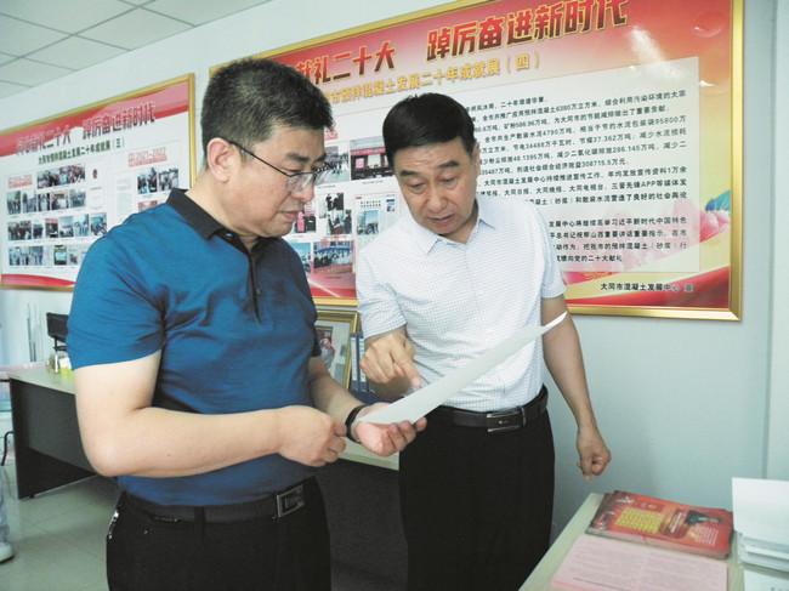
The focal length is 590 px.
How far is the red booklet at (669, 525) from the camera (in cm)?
109.8
